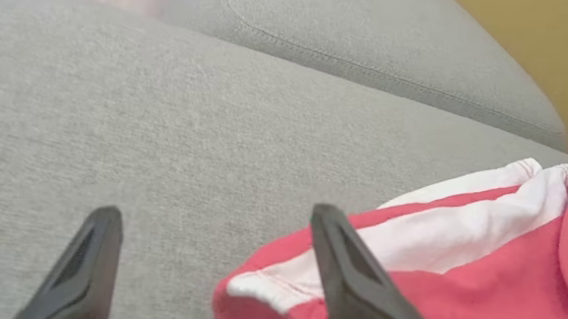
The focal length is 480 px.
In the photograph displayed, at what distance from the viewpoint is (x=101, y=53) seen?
283 mm

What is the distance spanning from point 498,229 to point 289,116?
0.436ft

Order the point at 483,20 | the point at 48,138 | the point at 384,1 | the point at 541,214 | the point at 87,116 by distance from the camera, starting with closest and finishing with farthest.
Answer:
the point at 48,138
the point at 87,116
the point at 541,214
the point at 384,1
the point at 483,20

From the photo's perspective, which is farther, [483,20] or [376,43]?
[483,20]

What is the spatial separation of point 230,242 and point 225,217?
0.56 inches

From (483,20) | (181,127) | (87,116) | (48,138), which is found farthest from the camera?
(483,20)

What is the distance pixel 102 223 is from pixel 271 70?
0.292 meters

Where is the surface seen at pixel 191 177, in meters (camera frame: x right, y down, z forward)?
(-0.044, 0.009, 0.224)

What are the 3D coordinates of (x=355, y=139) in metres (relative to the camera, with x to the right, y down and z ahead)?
(0.046, -0.013, 0.322)

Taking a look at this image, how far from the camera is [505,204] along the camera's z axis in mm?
283

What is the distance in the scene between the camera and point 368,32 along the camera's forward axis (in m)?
0.629

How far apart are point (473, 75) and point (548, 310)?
19.60 inches

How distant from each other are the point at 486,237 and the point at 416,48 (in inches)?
17.60

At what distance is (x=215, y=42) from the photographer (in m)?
0.372

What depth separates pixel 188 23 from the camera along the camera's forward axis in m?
0.629

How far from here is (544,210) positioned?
30.0cm

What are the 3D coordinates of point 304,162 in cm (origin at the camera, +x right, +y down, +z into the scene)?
(1.1, 0.2, 27.4)

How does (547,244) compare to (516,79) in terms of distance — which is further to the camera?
(516,79)

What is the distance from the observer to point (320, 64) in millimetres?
579

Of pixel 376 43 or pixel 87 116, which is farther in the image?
pixel 376 43

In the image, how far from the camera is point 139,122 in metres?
0.240

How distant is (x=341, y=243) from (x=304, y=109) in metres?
0.241

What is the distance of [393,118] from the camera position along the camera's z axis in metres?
0.382
